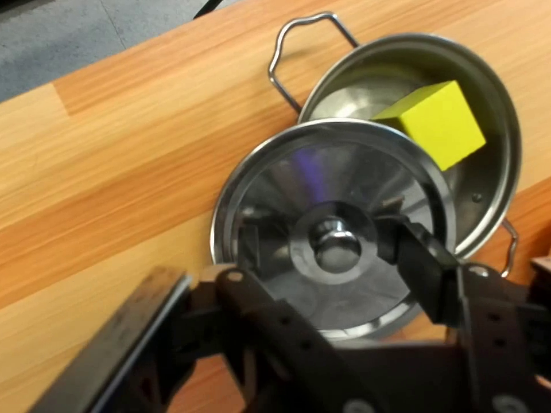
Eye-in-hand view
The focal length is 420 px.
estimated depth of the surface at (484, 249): 0.219 metres
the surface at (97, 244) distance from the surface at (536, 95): 0.223 metres
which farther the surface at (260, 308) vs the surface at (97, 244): the surface at (97, 244)
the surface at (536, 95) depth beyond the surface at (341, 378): 0.137 metres
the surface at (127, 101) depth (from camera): 0.179 metres
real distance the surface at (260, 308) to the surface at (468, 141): 0.121 metres
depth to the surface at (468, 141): 0.174 metres
